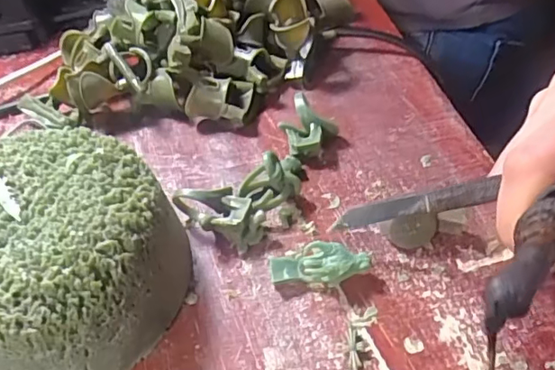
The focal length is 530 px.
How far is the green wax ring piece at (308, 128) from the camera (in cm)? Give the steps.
Endpoints: (294, 94), (337, 137)
Physical size ≈ 3.0 cm
Apparent size = √((337 − 294)² + (137 − 94)²) = 61 px
Distance from the camera = focal length × physical size ÷ apparent size = 530 × 3.0 ÷ 61 = 26.1 cm
